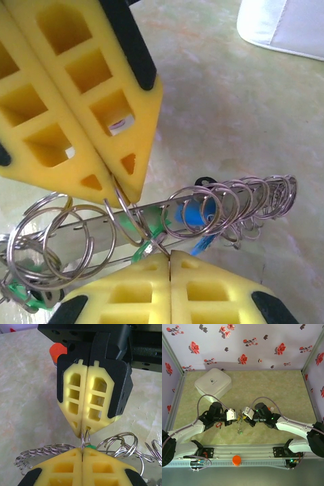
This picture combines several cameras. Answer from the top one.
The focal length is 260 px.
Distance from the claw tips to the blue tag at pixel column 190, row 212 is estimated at 0.028 m.
